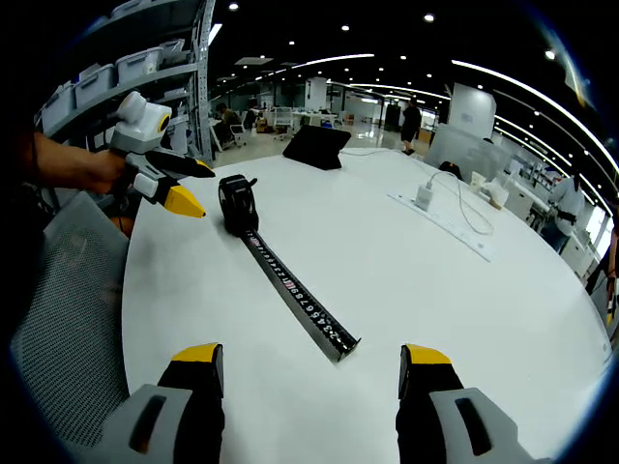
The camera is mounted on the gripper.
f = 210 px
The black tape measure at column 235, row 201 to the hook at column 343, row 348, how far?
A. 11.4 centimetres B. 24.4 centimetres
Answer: B.
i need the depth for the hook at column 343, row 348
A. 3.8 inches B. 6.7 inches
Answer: B.
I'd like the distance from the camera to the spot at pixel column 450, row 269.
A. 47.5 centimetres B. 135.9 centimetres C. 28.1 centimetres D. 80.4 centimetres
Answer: C.
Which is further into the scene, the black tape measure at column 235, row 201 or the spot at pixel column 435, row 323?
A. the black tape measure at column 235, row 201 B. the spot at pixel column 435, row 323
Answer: A.
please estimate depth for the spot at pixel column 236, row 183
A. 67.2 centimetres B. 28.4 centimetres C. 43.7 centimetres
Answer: B.
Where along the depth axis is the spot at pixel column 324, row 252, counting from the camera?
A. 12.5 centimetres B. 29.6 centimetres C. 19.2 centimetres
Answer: B.
